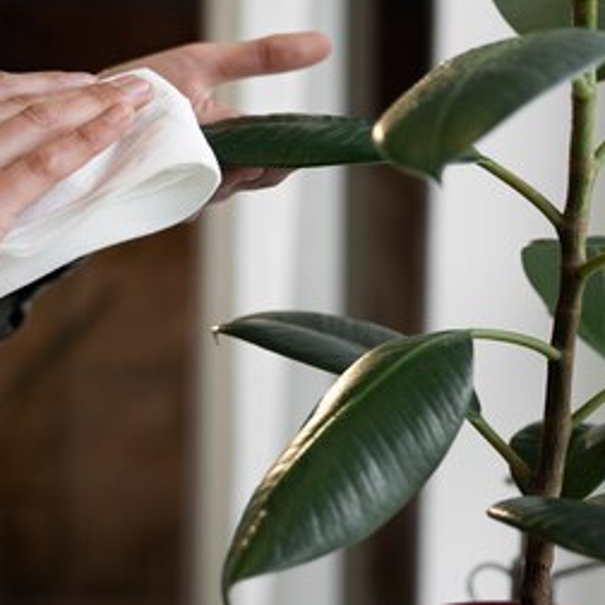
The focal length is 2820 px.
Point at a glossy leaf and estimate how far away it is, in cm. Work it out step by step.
Pixel: (356, 454)
Edge pixels: (224, 598), (469, 339)
Size in the image = √((469 - 224)² + (598 - 339)²) = 357 px
True size ≈ 15.0 cm
Distance from the camera = focal length × true size / size in the image = 2820 × 15.0 / 357 = 118.5 cm
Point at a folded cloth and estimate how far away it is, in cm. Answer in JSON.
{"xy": [114, 195], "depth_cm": 142.4}
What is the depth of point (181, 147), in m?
1.38
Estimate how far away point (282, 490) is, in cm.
116.7
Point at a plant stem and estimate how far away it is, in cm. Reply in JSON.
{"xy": [567, 282], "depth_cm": 128.3}
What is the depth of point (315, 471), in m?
1.17
